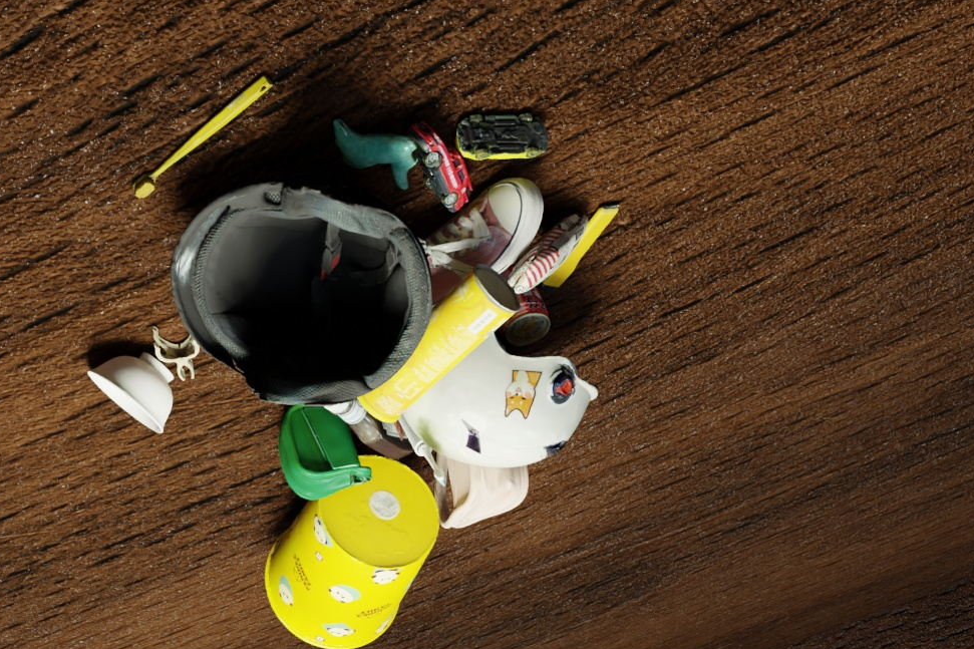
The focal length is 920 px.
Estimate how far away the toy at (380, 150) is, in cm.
98.8
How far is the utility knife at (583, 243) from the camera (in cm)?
119.7
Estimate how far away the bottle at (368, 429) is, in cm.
130.2
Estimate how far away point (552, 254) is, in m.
1.089
